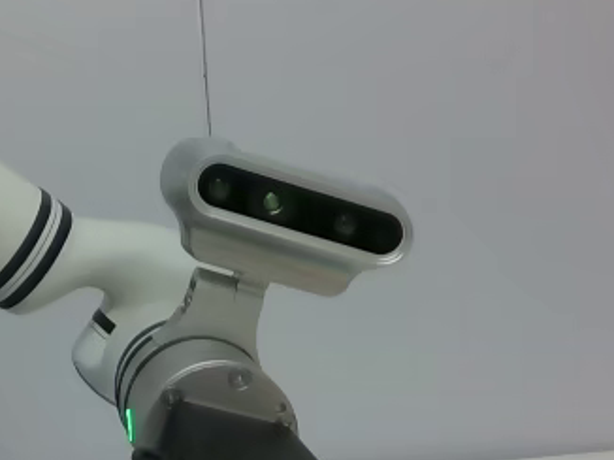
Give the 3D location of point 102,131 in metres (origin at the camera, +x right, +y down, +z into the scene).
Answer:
(-0.153, -0.075, 0.853)

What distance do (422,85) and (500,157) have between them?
83mm

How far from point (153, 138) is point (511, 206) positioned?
0.28m

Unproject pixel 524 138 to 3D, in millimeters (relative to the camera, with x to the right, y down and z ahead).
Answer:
(166, -70, 905)

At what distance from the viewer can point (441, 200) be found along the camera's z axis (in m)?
0.90

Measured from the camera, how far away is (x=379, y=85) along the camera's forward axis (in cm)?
88.3

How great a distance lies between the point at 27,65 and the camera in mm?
837

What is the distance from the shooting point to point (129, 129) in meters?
0.86

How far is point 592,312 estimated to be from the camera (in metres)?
0.93

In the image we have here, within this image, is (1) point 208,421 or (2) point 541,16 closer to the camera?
(1) point 208,421

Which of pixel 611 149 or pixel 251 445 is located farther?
pixel 611 149

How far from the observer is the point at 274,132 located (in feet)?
2.87

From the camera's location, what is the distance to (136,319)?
539 mm

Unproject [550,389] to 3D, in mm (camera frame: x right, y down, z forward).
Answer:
(195, 128, 933)

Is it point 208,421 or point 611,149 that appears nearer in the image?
point 208,421

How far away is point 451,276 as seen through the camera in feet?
2.98

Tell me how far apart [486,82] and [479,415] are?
0.864 feet

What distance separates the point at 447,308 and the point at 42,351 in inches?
12.59

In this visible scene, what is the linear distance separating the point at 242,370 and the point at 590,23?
0.54 metres

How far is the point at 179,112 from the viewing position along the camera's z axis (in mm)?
861

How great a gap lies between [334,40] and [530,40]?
15.0cm
